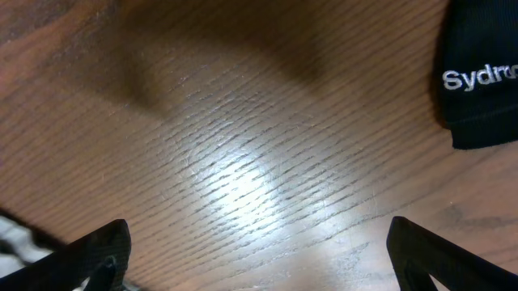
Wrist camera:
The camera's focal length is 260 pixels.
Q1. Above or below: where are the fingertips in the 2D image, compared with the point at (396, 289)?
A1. above

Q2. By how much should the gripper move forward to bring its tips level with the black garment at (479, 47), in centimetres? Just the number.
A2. 5.6

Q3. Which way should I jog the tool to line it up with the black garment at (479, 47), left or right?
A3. right

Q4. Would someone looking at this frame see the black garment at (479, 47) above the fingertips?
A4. yes

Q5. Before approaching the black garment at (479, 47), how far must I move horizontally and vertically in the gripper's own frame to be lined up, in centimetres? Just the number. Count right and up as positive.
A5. (10.2, 6.2)

